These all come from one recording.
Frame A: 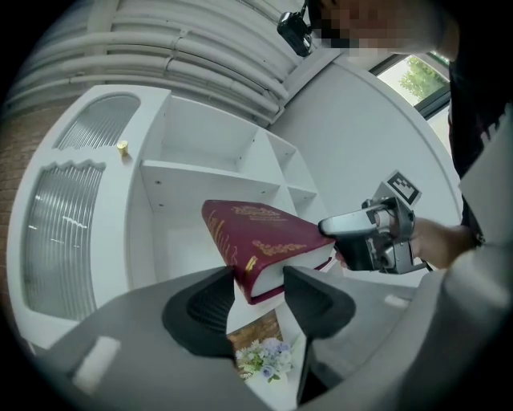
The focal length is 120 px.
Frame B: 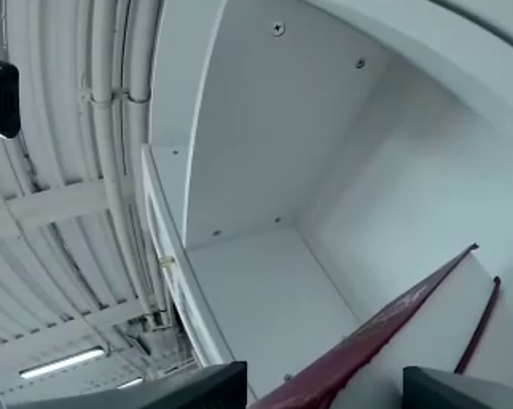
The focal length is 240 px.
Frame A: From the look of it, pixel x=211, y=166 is 54.1 centimetres from the camera.
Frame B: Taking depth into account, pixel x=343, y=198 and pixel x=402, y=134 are 14.7 centimetres apart.
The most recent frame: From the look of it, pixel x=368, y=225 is 35.5 centimetres from the camera.
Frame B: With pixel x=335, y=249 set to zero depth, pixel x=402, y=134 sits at -13.8 centimetres.
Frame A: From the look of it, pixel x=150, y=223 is 29.5 centimetres from the camera.
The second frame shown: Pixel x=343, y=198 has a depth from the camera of 39.7 centimetres.
